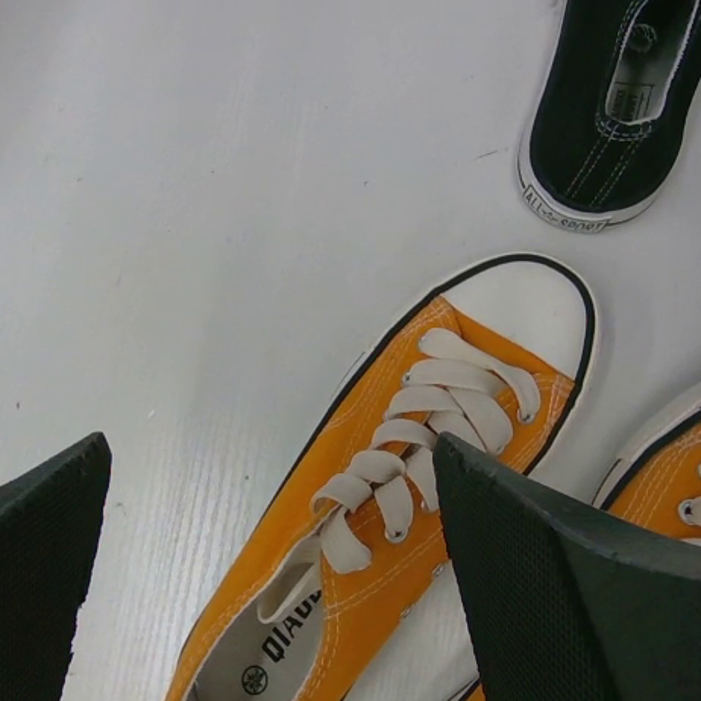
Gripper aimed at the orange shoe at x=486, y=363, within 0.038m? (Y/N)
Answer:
N
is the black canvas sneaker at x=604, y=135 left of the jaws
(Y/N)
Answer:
N
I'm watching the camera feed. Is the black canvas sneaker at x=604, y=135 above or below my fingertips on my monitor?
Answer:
above
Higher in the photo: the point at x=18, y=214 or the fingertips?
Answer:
the point at x=18, y=214
